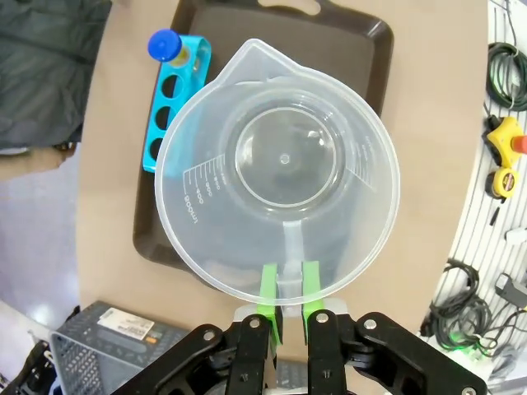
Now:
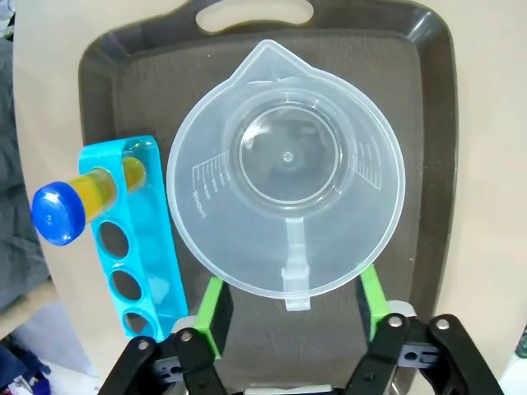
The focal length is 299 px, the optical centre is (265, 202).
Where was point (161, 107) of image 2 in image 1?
[220, 35]
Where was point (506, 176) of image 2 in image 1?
[422, 136]
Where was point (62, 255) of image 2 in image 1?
[103, 115]
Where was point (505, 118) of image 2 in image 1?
[426, 99]
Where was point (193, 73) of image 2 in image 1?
[245, 23]
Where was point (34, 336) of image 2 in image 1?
out of view
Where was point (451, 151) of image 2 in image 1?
[379, 97]
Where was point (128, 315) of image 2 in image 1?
[153, 143]
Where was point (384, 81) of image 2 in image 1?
[348, 56]
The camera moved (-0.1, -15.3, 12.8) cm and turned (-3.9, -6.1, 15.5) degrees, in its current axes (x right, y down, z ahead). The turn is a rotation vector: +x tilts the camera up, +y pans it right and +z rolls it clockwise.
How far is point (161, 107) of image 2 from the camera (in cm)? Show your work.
In image 1: (220, 35)
Lens distortion: too large to triangulate
Depth ~ 22.0 cm
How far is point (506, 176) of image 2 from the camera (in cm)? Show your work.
In image 1: (422, 136)
Lens distortion: too large to triangulate
Depth ~ 21.2 cm
